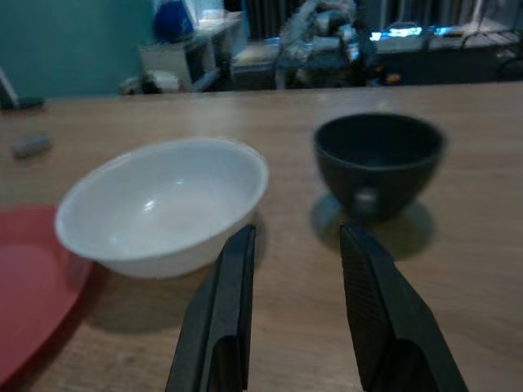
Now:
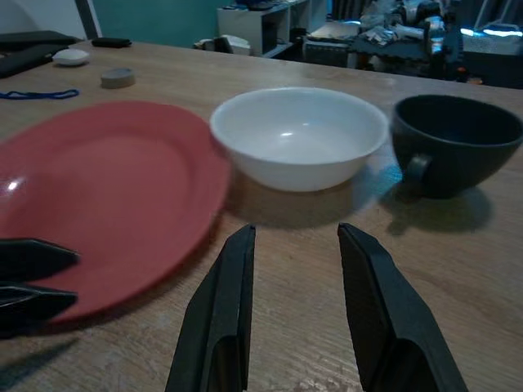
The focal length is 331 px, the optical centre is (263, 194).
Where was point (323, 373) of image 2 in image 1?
out of view
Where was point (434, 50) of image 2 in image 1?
[352, 55]
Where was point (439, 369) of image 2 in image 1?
on the gripper
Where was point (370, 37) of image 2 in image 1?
[293, 52]
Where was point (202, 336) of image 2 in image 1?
on the gripper
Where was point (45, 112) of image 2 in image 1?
out of view
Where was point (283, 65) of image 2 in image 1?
[213, 100]
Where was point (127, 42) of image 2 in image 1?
[39, 101]
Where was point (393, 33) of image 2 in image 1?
[313, 45]
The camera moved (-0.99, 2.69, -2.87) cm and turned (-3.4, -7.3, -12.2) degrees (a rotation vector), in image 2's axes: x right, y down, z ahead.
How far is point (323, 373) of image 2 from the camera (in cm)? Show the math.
Match in image 1: out of view, so can't triangulate
Depth: about 16.2 cm
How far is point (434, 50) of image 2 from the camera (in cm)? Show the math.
Match in image 1: (352, 55)
Lens distortion: small
Corrected for the turn = (352, 55) rotated by (3.4, 7.3, 12.2) degrees = (434, 52)
Shift in y = 52 - 50 = 2 px, too small to triangulate
Depth: about 152.8 cm
